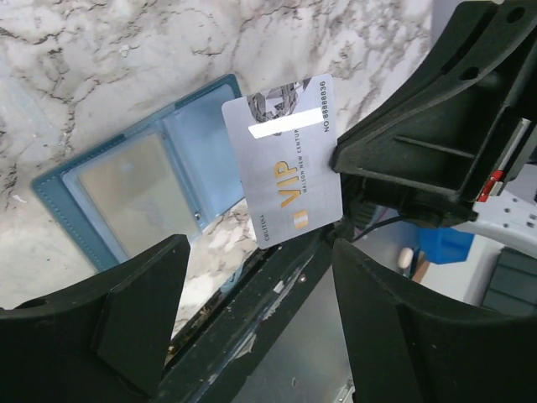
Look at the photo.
- Would you mind estimating how wide the pale credit card is? No need to be exact.
- About 49 millimeters
